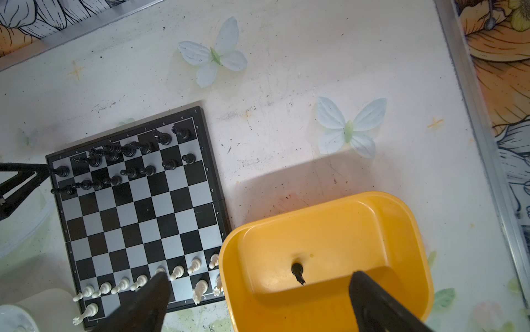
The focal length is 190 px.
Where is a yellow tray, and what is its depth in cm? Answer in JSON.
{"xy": [402, 218], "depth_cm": 23.0}
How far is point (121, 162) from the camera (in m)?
0.30
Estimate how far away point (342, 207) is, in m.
0.28
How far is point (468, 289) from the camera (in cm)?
27.3
